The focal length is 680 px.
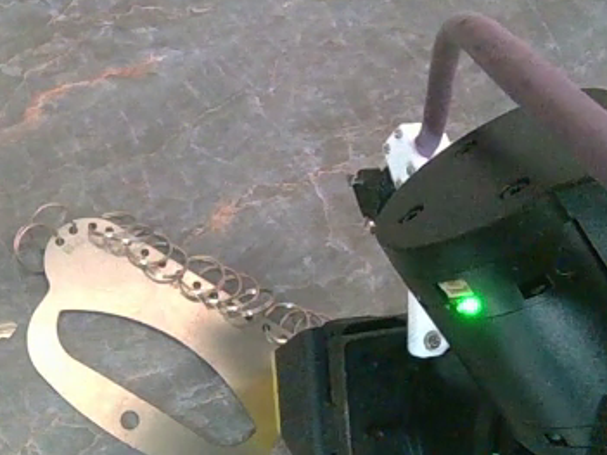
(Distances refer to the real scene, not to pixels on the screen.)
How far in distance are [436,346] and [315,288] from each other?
135 millimetres

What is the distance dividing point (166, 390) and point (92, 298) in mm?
55

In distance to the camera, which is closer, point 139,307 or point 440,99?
point 440,99

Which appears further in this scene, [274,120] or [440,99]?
[274,120]

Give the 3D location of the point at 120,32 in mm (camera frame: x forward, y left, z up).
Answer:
(383, 107, 114)

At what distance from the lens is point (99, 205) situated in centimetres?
33.4

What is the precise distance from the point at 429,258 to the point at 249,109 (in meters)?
0.272

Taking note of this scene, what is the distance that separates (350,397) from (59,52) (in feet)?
0.825

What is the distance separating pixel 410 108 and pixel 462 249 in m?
0.322

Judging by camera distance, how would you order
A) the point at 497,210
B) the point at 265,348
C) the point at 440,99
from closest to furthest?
the point at 497,210
the point at 440,99
the point at 265,348

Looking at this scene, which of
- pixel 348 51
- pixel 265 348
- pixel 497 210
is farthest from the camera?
pixel 348 51

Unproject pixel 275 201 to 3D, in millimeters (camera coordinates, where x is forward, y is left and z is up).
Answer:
(374, 16, 14)

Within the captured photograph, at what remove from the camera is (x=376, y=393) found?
0.231 metres

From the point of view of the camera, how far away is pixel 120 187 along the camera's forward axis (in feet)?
1.124

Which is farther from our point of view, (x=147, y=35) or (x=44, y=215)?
(x=147, y=35)

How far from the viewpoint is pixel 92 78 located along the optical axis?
0.363 m

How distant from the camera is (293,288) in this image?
35.6 cm

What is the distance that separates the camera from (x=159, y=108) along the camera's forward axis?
1.217 feet

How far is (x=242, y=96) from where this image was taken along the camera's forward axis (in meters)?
0.396

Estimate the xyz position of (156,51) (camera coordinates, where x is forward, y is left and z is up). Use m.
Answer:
(0.386, 0.086, 0.103)

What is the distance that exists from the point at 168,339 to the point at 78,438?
0.192ft

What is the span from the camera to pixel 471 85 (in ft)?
1.541

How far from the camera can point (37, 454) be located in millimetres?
280
